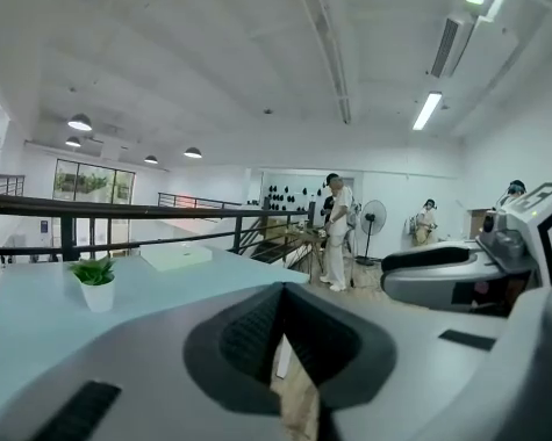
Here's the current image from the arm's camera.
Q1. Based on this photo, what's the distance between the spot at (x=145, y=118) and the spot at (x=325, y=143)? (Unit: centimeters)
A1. The distance is about 562.5 cm.

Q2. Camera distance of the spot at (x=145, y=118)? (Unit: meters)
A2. 4.294 m from the camera.

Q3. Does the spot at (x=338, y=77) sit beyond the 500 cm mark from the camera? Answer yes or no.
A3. No

